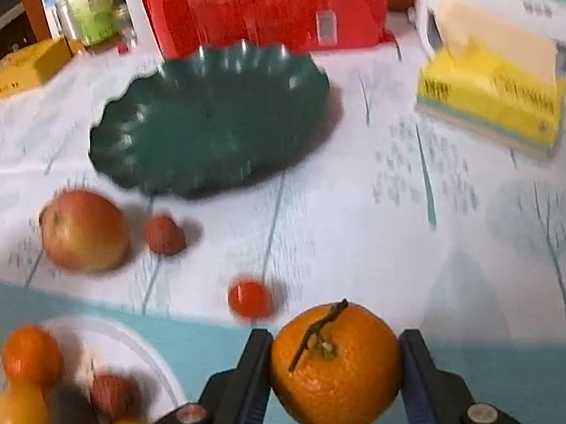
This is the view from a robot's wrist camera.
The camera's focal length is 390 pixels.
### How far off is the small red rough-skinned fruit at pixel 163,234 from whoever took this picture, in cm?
Approximately 25.0cm.

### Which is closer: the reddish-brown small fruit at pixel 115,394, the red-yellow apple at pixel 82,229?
The reddish-brown small fruit.

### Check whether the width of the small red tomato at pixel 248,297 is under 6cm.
Yes.

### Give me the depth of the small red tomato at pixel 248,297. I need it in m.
Approximately 0.222m.

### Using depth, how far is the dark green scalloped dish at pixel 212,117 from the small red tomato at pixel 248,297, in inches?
Approximately 8.6in.

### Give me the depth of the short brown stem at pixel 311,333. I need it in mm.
Approximately 100mm.

